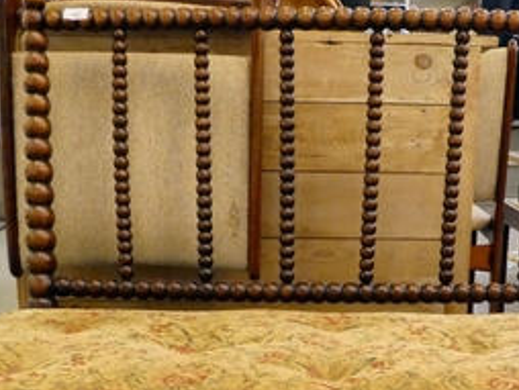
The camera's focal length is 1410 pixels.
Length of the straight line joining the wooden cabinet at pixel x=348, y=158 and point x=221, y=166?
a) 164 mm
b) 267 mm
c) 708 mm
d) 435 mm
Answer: b
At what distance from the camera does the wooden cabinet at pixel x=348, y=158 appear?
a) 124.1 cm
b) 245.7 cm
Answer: b
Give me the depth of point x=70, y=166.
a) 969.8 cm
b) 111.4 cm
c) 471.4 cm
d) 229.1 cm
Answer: d
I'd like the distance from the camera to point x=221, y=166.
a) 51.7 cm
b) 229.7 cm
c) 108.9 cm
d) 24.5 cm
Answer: b
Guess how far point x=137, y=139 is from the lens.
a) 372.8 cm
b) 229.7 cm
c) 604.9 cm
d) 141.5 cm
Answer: b
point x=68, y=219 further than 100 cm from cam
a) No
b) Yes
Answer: b
